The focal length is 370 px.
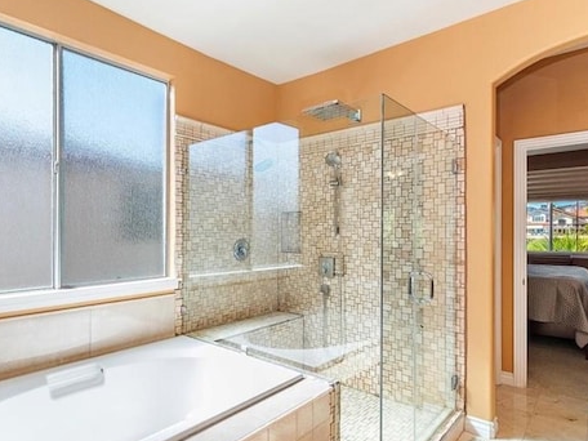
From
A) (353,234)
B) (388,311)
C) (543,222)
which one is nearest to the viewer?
(388,311)

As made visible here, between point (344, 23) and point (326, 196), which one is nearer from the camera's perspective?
point (344, 23)

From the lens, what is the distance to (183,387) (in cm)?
211

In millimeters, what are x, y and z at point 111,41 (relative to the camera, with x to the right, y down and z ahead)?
(-1122, -1091, 2252)

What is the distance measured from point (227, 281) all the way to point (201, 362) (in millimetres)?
842

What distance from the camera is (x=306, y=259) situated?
120 inches

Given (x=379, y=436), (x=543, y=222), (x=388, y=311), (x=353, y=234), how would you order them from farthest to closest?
(x=543, y=222) > (x=353, y=234) > (x=388, y=311) > (x=379, y=436)

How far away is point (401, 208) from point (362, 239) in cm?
49

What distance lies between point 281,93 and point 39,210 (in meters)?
2.23

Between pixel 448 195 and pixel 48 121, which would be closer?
pixel 48 121

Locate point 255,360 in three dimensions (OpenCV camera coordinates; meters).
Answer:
(-0.23, 0.82, 2.13)

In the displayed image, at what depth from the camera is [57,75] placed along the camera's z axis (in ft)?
6.83

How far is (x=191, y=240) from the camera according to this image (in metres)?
2.71

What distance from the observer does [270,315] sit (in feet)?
9.82

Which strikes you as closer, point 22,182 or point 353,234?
point 22,182

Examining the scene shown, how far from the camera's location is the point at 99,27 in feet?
7.21

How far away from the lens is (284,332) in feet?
8.92

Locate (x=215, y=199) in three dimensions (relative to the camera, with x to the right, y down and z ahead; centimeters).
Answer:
(-62, -16, 290)

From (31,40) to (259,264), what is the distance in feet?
6.89

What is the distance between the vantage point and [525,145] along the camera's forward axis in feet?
10.1

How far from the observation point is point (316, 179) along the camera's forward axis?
299cm

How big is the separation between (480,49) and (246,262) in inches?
86.1

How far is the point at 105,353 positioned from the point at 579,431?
115 inches
